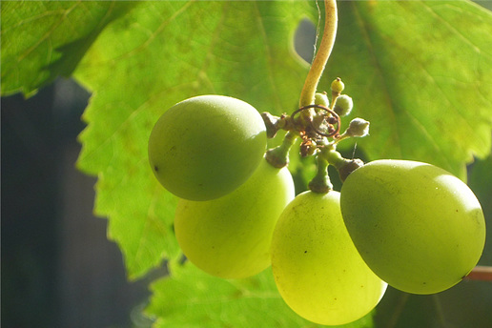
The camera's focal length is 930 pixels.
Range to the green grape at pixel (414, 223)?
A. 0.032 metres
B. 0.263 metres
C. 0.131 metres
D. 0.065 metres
C.
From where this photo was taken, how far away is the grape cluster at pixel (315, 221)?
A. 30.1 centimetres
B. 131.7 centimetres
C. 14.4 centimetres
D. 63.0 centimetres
C.
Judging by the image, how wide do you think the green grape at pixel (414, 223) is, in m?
0.017 metres.
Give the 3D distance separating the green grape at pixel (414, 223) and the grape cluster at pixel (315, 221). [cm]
1.9 centimetres.
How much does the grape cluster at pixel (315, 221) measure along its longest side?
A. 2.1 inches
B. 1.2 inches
A.
